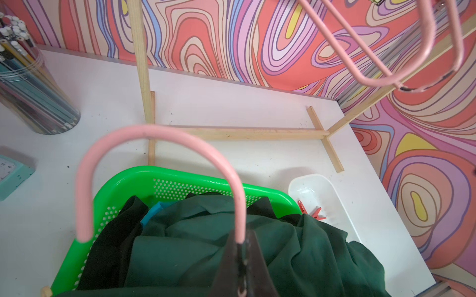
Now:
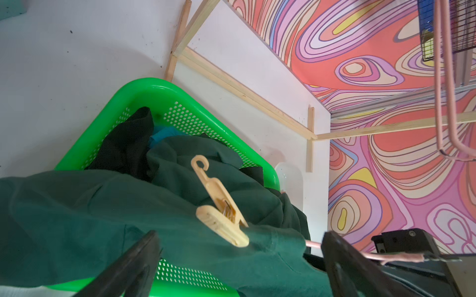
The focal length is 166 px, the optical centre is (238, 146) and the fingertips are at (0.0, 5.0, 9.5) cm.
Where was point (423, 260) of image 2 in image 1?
out of view
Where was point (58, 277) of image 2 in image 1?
out of view
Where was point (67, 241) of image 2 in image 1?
out of view
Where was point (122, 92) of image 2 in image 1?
[99, 196]
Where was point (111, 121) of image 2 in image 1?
[95, 226]
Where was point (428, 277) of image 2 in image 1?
out of view
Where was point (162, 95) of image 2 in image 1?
[139, 179]
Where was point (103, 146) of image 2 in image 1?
[93, 253]
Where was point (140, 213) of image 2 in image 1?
out of view
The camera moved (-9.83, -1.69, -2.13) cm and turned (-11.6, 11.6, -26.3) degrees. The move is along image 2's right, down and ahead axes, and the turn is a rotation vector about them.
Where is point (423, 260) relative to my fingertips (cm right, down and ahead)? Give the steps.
In image 1: out of view, so can't triangulate
Depth by eye ≈ 17.9 cm
Right of the camera ≈ 20.0 cm
Down from the camera ≈ 11.6 cm
Offset = (right, down, depth) − fingertips = (20.0, 11.6, 17.9) − (0.0, 5.0, 9.5) = (20.0, 6.6, 8.4) cm
Would the fingertips close on that exact spot? no
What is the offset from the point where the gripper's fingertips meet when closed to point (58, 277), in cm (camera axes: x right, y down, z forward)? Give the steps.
In image 1: out of view, so can't triangulate
Depth by eye ≈ 16.7 cm
Right of the camera ≈ -18.2 cm
Down from the camera ≈ 12.4 cm
Offset = (right, down, depth) − fingertips = (-18.2, 12.4, 16.7) − (0.0, 5.0, 9.5) = (-18.2, 7.4, 7.2) cm
Would the fingertips close on that exact spot? no
